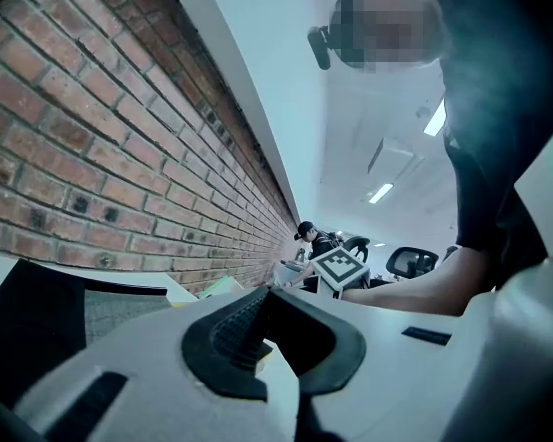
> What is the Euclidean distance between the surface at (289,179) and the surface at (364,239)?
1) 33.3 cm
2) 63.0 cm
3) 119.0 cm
2)
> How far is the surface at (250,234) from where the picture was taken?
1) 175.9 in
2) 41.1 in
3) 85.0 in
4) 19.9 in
2)
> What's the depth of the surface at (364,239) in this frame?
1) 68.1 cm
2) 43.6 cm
1)
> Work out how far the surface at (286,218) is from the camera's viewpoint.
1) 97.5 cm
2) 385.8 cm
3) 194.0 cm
3)
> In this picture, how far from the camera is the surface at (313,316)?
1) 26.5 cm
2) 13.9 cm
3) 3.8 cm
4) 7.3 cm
4)
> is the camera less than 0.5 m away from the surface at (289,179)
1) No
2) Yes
1)
